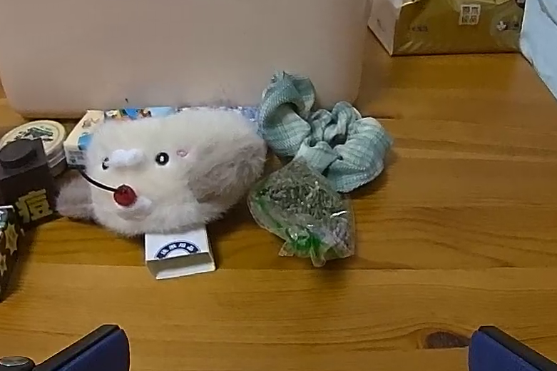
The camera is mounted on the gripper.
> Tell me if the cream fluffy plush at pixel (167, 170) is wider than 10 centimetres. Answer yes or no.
No
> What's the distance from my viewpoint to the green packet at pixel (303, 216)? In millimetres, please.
About 249 millimetres
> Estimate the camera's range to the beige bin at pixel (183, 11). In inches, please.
About 11.9 inches
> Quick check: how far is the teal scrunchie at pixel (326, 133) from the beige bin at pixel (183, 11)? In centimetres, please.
About 11.6 centimetres
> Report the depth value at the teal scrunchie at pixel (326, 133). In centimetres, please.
About 32.6 centimetres
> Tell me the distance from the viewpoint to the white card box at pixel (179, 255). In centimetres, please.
About 25.1 centimetres
